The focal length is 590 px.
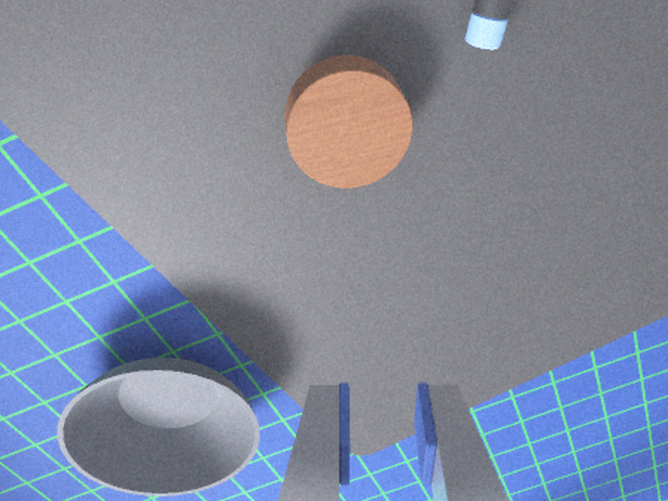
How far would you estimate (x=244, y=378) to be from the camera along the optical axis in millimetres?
379

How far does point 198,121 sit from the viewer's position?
0.905 feet

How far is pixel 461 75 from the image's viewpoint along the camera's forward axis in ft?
0.905

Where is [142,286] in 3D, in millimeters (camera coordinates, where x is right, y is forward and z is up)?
(-106, 329, -20)

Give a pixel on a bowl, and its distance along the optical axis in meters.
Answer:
(159, 428), 0.392 meters

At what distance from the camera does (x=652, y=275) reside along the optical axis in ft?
1.192

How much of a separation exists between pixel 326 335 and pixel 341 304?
26 mm

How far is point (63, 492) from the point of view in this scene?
42.7 cm

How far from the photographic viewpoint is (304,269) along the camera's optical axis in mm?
332

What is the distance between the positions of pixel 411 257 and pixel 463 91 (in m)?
0.099

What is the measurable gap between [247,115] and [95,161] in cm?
7.6

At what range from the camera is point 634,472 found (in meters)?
0.492

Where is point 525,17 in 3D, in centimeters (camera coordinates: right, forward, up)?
(8.6, 26.3, 10.5)

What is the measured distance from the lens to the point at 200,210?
304 millimetres

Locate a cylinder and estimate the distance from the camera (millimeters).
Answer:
[347, 122], 261 millimeters
